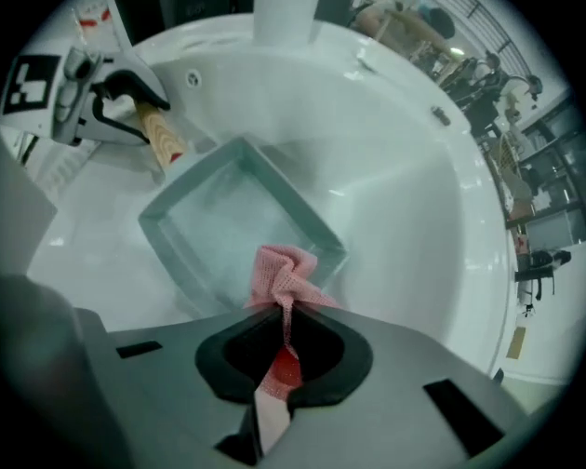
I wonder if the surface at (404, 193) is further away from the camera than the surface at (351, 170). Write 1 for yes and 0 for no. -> 0
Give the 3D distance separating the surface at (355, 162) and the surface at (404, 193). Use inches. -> 2.5 inches
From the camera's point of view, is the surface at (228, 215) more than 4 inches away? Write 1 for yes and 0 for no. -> 1
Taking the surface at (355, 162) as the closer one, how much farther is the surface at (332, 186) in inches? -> 1.9 inches
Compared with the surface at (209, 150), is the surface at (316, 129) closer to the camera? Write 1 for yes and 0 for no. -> 1
